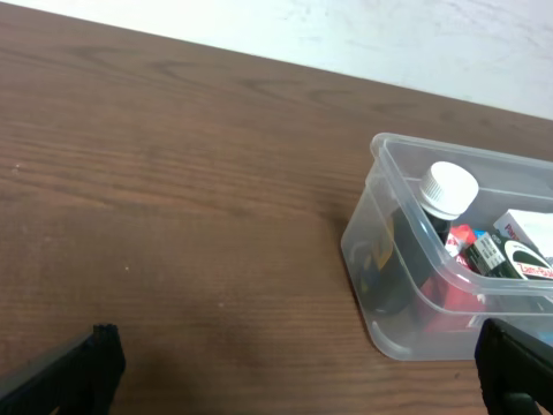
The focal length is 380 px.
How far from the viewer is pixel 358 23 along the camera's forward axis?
556 millimetres

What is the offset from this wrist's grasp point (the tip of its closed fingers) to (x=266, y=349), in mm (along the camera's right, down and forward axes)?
(-9, 52, 132)

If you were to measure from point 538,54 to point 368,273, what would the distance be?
2.092ft

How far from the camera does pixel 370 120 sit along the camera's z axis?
506 mm

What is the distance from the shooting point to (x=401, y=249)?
0.710 feet

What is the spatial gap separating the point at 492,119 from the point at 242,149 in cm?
51.0

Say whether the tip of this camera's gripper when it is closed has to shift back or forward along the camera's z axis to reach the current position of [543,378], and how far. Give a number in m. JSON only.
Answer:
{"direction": "back", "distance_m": 0.030}

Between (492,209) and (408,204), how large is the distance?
16.7 cm

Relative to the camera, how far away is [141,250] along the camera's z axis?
0.258 metres

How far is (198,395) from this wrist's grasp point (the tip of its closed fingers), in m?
0.130

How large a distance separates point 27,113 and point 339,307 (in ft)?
1.016

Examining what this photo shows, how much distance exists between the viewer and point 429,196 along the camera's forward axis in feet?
0.684

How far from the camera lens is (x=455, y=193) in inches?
7.97

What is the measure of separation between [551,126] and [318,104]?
1.759ft

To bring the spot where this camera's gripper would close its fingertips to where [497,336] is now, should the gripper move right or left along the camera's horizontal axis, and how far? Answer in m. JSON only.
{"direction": "right", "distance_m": 0.045}

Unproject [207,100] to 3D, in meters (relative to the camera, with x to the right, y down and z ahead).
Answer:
(-0.078, -0.122, 0.430)

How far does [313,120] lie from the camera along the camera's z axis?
46.3 centimetres

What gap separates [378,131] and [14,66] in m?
0.412

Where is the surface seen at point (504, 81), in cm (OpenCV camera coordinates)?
(41.7, -23.1, 66.4)

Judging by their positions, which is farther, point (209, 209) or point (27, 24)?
point (27, 24)

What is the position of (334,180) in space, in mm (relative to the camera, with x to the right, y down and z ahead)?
(60, -28, 381)

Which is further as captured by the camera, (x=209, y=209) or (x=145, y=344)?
(x=209, y=209)

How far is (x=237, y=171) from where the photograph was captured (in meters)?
0.349

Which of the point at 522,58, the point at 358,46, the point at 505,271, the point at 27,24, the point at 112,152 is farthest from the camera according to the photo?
the point at 522,58

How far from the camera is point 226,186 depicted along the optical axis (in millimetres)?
329

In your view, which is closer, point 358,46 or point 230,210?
point 230,210

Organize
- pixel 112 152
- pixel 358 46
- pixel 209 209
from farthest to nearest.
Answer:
pixel 358 46 → pixel 112 152 → pixel 209 209
